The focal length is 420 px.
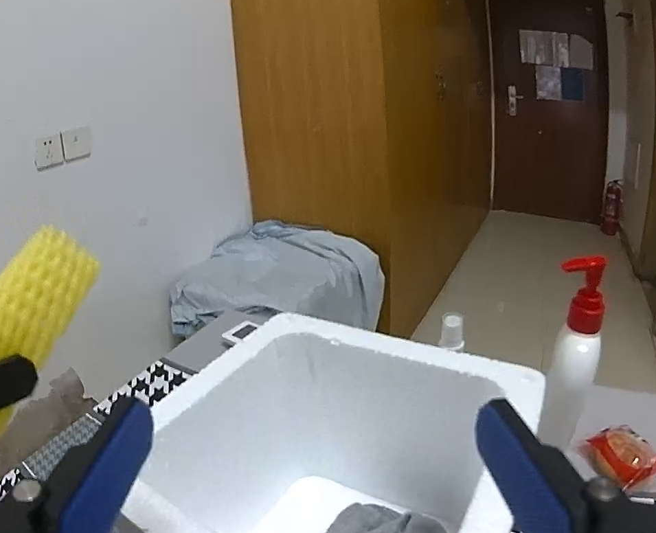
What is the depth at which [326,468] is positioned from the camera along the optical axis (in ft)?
1.01

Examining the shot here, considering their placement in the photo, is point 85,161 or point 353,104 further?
point 353,104

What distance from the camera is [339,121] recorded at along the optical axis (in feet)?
4.49

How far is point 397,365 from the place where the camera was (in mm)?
238

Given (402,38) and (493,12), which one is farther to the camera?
(493,12)

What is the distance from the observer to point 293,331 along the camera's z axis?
270 mm

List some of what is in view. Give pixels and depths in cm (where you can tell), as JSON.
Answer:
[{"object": "small clear bottle", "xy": [452, 332]}, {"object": "red snack packet", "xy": [626, 452], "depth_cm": 28.4}, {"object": "sleeve", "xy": [1, 349], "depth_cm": 12.8}]

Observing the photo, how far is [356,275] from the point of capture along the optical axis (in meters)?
1.38

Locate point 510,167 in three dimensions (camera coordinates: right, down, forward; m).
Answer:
(1.617, -0.883, 3.429)

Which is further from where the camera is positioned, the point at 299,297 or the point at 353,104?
the point at 353,104

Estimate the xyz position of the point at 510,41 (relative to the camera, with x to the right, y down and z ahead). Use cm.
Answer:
(156.5, -193.4, 299.4)

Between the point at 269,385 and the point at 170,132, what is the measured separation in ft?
4.02

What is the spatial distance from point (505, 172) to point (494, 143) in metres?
0.27

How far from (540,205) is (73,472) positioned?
154.03 inches

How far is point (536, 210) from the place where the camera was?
3.45m

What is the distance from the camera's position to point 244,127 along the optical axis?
1.56m

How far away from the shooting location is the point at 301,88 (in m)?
1.38

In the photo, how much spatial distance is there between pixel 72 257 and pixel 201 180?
4.421 ft
